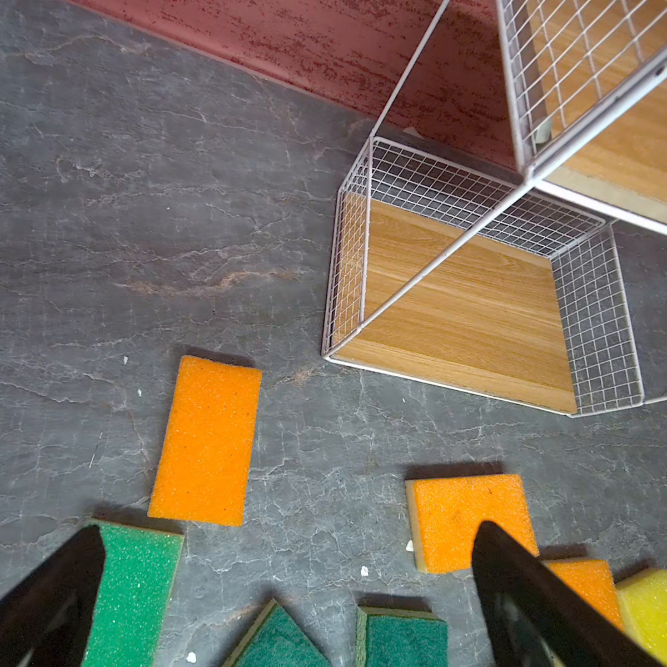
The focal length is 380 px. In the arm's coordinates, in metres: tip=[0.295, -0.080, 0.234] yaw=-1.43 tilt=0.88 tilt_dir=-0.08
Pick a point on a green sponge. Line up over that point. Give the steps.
Green sponge: pixel (134, 600)
Going straight down, the gripper lands at: (210, 514)
Gap right in the image: about -0.047 m
Gap up in the image: about -0.049 m
Image right, in the arm's axes = (cos(yaw), sin(yaw)) = (cos(-1.43), sin(-1.43)) = (0.140, -0.990)
Image up, in the arm's axes = (-sin(yaw), cos(yaw)) = (0.990, 0.140)
Move = gap right * image right + gap up * image up = -0.047 * (0.140, -0.990) + (-0.049) * (0.990, 0.140) = (-0.055, 0.040) m
New position = tip + move = (0.295, -0.080) + (-0.055, 0.040) = (0.240, -0.040) m
Distance to move = sqrt((-0.055)^2 + 0.040^2) = 0.068 m
Lined up already (within 0.02 m)? 0.068 >= 0.02, so no
